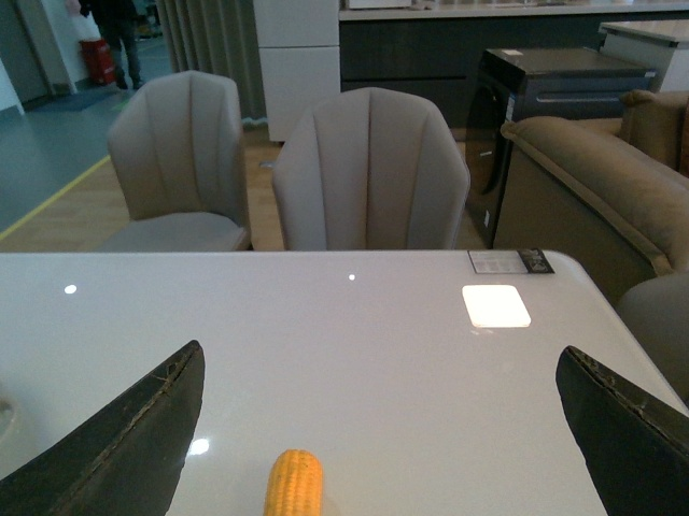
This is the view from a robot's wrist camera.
Depth to the corn seen at (293,485), please. Tell me briefly. -> 0.364 metres.
Is the white table seen at (409,367) more distant from the camera than 0.8 metres? -> no
How far is the point at (295,244) from me, looking through this camera? Tell me briefly. -> 1.043 metres, roughly.
By how much does the camera's distance to the point at (661,109) exceed its distance to the point at (615,213)? Tell me briefly. -> Around 0.293 metres, I think.
what is distance of the point at (209,420) to the camera
Tell me briefly. -> Depth: 0.491 metres.
How much distance separates the camera from the point at (103,477)? Tell me briefly. -> 0.065 metres from the camera.
Between the point at (194,372) and the point at (446,349), which is nearer the lens? Tell me briefly. -> The point at (194,372), I think.
